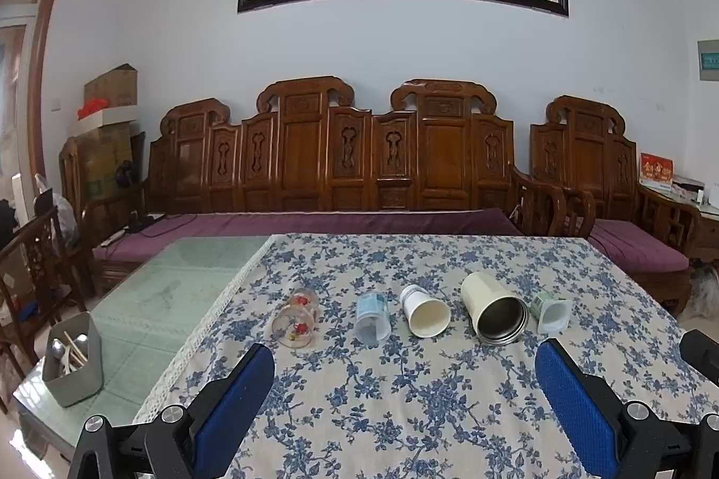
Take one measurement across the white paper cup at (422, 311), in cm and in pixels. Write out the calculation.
Real size ~ 6.6 cm
Opposite edges: (411, 330), (432, 296)
Size in the image = sqrt((432 - 411)**2 + (330 - 296)**2) = 40 px
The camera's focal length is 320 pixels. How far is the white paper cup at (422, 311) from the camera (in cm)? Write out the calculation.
Depth = focal length * real size / size in the image = 320 * 6.6 / 40 = 52.8 cm
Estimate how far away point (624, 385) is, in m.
0.389
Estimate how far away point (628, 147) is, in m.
1.469
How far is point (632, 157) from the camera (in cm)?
147.7
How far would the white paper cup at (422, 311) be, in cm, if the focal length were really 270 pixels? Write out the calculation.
Depth = focal length * real size / size in the image = 270 * 6.6 / 40 = 44.5 cm
